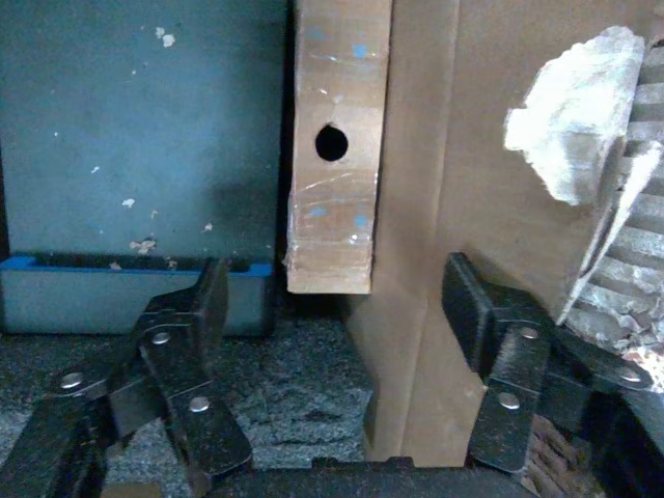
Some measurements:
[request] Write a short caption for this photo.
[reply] Gripper above worn cardboard and a blue-grey panel
[request] I wonder if the spot at [495, 440] is further away from the camera than the cardboard box at [334, 146].
[reply] No
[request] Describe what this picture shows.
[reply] A black two-fingered gripper reaches over a dark speckled surface toward a scuffed blue-grey panel, a narrow taped cardboard piece and a larger sheet of torn brown cardboard.
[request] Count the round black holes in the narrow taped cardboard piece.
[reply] One
[request] What is the depth value of the spot at [499, 172]? A rough figure will do.
[reply] Around 14 cm
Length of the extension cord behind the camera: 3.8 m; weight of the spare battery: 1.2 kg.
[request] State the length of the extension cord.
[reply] The extension cord is 3.8 m long.
[request] Now find how far the cardboard box at [334, 146] is from the spot at [636, 311]. A rough figure will do.
[reply] Around 15 cm
